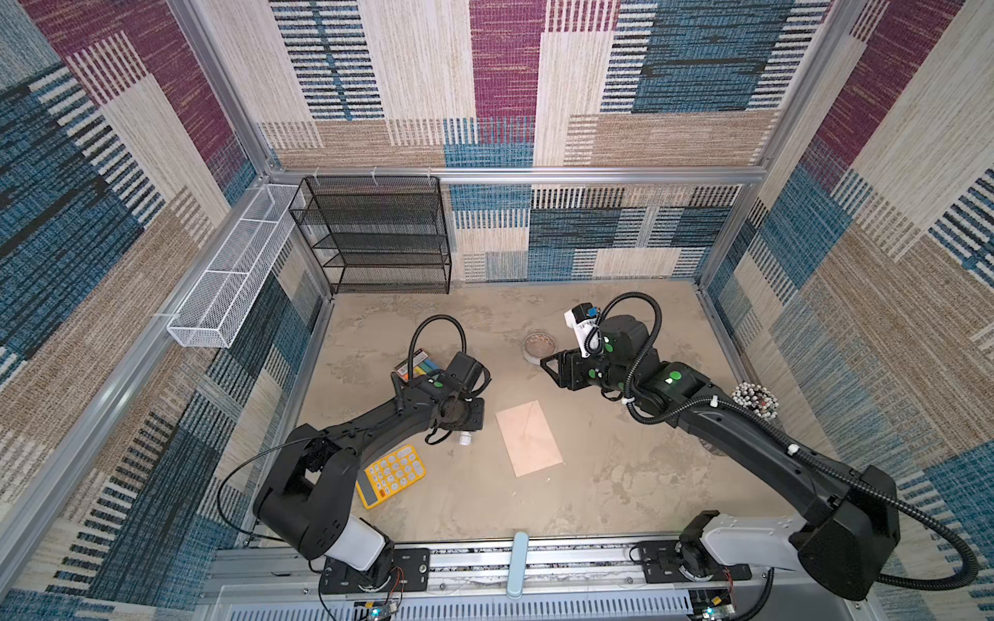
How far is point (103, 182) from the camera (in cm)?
56.2
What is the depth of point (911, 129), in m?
0.622
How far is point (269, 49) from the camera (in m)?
0.758
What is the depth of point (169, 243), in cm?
67.9
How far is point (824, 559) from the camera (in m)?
0.431
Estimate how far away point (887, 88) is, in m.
0.659
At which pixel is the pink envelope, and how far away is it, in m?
(530, 442), 0.901 m
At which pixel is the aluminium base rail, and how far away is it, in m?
(568, 579), 0.741 m
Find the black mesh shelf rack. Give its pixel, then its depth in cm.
(375, 234), 111.3 cm
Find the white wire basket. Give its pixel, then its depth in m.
(209, 316), 0.711 m
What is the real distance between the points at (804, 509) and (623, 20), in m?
0.829
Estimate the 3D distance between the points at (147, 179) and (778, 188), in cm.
126.1
